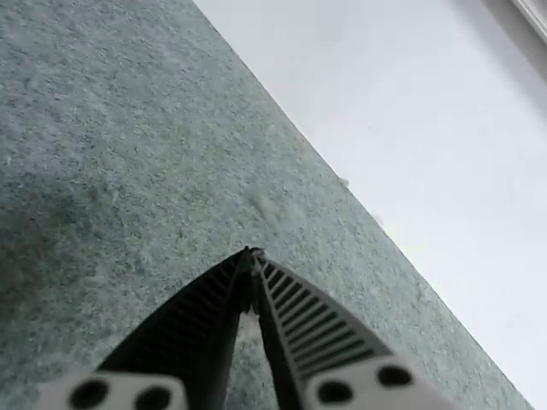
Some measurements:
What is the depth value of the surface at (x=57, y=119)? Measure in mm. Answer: about 241mm
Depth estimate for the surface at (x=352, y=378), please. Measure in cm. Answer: about 7.3cm
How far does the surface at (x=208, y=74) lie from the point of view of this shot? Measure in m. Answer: about 0.398m
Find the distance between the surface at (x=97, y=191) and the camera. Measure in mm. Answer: about 231mm
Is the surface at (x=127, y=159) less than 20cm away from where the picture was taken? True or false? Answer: false
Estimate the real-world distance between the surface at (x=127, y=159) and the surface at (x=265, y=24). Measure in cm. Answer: about 26.5cm
